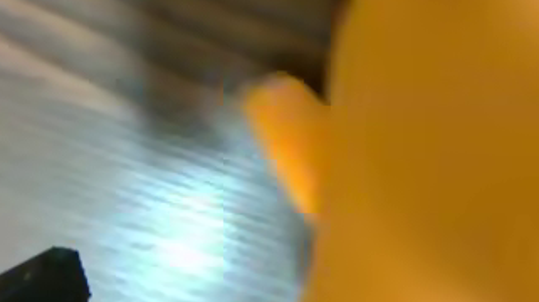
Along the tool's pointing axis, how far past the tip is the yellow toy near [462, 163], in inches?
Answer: 0.6 in
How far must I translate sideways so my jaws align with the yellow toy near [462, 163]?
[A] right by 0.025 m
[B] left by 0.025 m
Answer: [A]
